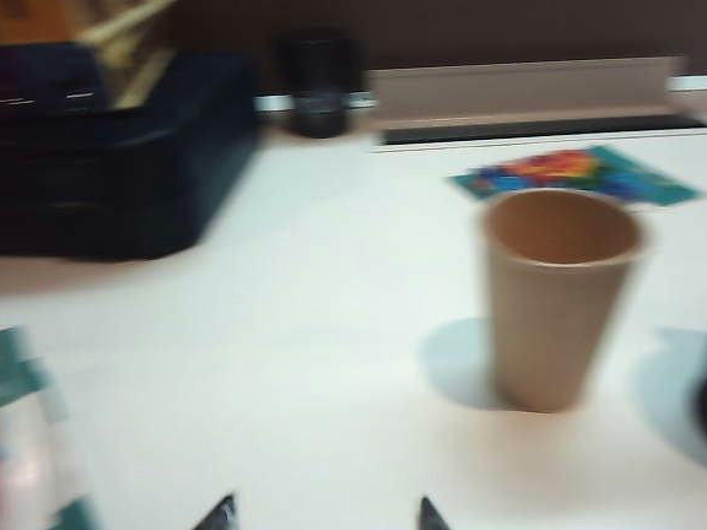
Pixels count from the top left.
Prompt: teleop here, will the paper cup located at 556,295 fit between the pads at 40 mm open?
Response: No.

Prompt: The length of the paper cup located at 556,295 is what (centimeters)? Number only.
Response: 10.5

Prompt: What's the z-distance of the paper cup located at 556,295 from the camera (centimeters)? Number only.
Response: 23.0

